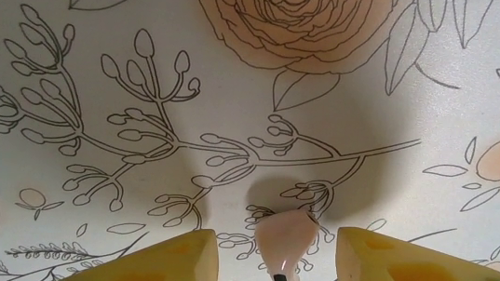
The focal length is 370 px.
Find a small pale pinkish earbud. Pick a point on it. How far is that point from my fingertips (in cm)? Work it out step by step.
Where the fingertips would meet: at (277, 244), depth ≈ 9.3 cm
Small pale pinkish earbud: at (285, 235), depth ≈ 9.3 cm
Forward = object depth − fingertip depth = 9.3 − 9.3 = 0.0 cm
Right of the fingertips ≈ 0.2 cm
Down from the fingertips ≈ -0.2 cm
Distance = √(forward² + right² + down²) = √(0.0² + 0.2² + (-0.2)²) = 0.3 cm
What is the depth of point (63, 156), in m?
0.090
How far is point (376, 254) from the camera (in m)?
0.074
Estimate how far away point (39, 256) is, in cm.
10.9
